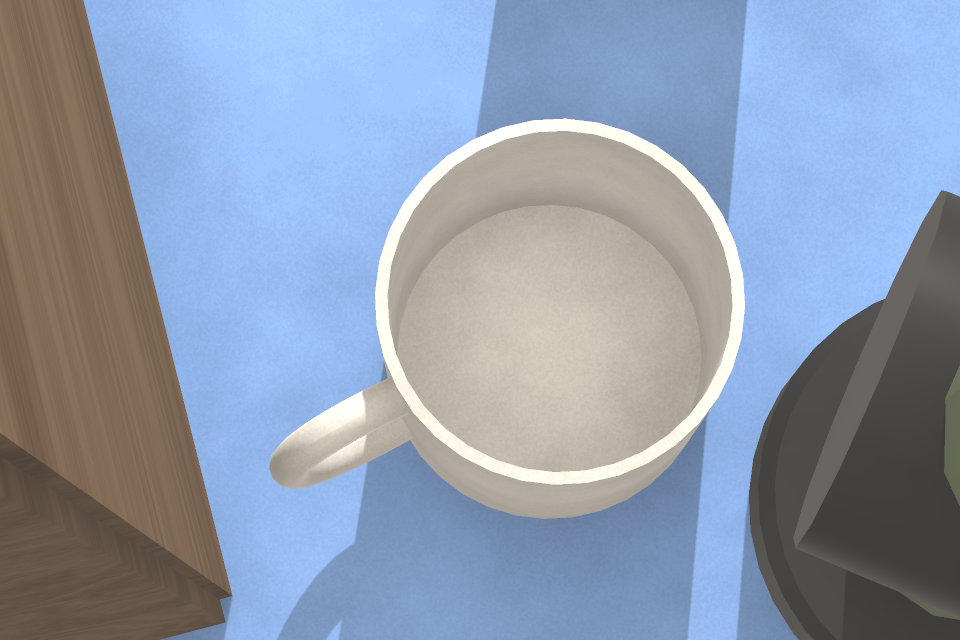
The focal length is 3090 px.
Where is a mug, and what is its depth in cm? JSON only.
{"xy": [542, 324], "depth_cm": 83.8}
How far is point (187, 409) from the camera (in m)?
0.839
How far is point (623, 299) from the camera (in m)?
0.839
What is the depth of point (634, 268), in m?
0.840
